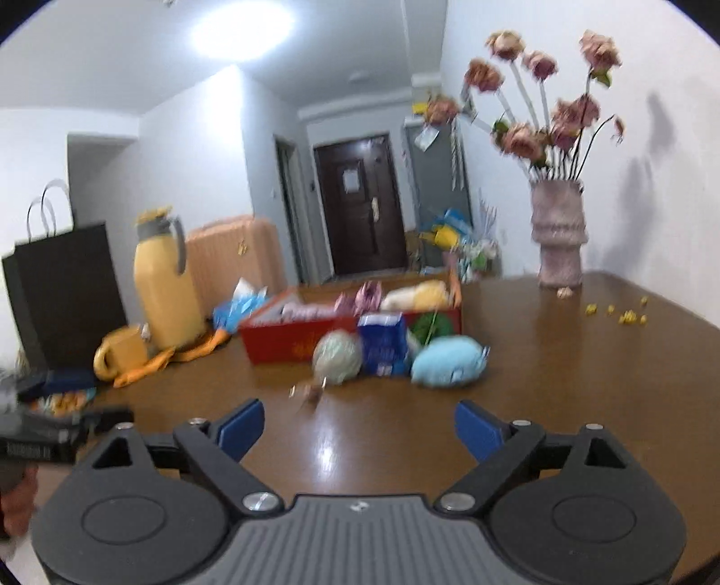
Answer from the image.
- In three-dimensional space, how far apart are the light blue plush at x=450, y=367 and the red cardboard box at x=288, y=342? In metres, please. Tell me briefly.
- About 0.241 m apart.
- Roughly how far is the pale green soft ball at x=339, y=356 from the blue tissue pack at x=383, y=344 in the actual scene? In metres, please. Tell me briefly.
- ~0.056 m
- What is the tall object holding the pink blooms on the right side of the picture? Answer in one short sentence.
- It is a pinkish vase.
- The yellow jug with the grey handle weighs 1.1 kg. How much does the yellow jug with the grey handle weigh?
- 1.1 kg
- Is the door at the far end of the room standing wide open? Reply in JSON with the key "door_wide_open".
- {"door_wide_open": false}
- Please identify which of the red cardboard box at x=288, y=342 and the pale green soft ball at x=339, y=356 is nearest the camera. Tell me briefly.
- The pale green soft ball.
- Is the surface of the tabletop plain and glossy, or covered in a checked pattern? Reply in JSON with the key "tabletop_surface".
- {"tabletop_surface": "plain and glossy"}
